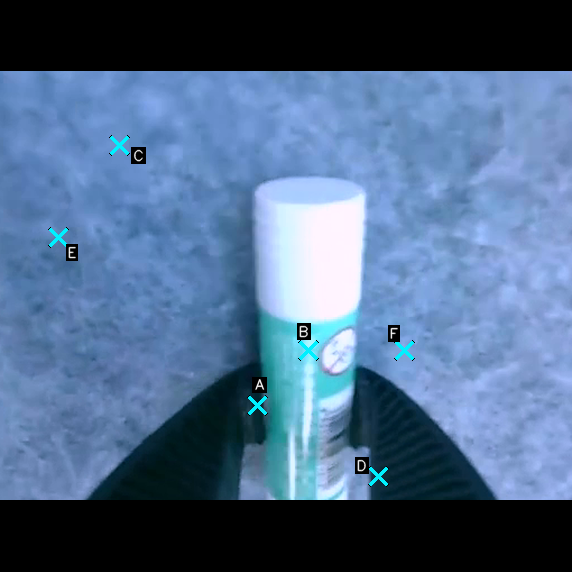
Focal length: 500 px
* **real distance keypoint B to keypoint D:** 1.1 in.
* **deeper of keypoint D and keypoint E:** Keypoint E.
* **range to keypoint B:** 4.1 in.
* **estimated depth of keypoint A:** 4.4 in.
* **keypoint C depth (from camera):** 4.0 in.
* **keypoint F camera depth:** 4.6 in.
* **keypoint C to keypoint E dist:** 1.0 in.
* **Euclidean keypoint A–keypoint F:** 1.4 in.
